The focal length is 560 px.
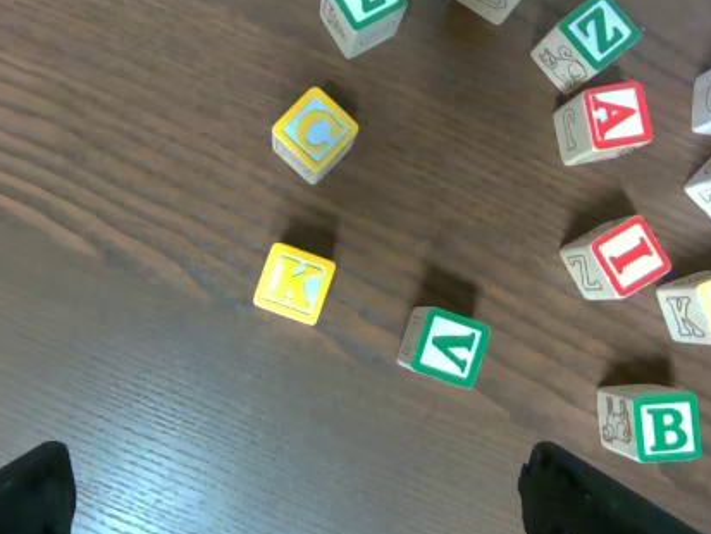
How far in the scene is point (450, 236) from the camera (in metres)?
0.291

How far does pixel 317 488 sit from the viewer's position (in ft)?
0.898

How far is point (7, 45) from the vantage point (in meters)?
0.268

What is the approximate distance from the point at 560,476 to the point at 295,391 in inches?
8.04

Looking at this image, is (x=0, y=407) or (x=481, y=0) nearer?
(x=0, y=407)

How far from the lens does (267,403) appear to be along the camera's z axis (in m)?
0.273

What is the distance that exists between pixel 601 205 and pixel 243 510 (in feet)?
0.781

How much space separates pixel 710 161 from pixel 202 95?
0.263 meters

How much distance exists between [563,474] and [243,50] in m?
0.261

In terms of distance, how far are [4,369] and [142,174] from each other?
0.118 meters

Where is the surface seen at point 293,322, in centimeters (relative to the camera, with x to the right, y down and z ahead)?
(-3.1, 2.8, 27.8)

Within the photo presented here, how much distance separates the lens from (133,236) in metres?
0.270

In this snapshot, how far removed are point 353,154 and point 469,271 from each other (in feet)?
0.273

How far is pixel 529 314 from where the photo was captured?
0.964 ft

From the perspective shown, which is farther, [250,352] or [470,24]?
[470,24]

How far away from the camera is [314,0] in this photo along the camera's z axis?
0.955ft

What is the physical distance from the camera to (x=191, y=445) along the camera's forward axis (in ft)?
0.876

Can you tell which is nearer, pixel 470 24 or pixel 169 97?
pixel 169 97

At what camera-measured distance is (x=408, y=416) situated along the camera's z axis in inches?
11.10

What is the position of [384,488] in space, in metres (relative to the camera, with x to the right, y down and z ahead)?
(0.014, 0.110, 0.278)

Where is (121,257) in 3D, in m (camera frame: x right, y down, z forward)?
(-0.117, -0.005, 0.269)
